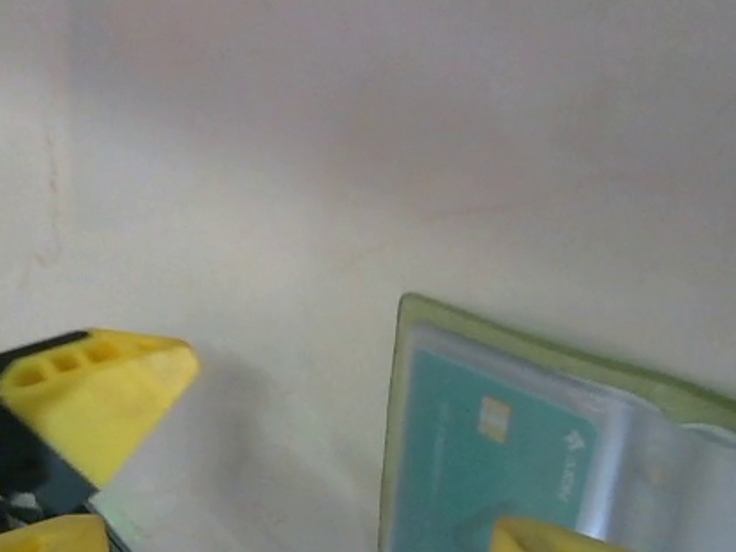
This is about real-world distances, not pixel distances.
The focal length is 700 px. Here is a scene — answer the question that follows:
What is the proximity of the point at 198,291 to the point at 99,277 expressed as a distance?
94mm

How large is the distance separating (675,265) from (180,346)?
150 mm

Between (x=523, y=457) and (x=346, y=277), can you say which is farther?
(x=346, y=277)

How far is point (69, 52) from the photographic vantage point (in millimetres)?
329

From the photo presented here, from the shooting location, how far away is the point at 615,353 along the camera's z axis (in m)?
0.168

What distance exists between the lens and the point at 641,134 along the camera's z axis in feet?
0.511

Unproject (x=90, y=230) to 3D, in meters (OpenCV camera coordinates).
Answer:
(-0.144, -0.024, 0.348)

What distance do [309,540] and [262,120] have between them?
6.24 inches

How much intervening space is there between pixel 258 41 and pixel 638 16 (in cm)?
12.6

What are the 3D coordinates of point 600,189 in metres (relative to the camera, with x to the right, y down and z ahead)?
(0.052, -0.019, 0.164)

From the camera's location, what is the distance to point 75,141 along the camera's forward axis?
344 millimetres

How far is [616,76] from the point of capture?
0.157 meters

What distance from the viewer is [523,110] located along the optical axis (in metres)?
0.173

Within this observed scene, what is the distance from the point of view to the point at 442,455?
7.63 inches

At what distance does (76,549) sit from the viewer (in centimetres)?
7.8

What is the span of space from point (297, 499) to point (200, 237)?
0.111 meters

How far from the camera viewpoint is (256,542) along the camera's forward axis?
29.0 centimetres

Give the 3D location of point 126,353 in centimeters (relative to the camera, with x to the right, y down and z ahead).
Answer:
(-8.0, 2.6, 22.2)

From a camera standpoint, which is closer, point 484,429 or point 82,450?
point 484,429

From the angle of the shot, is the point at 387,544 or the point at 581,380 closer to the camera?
the point at 581,380

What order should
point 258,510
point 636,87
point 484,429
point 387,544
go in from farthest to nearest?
point 258,510, point 387,544, point 484,429, point 636,87

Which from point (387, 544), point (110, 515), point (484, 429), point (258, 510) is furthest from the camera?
point (110, 515)
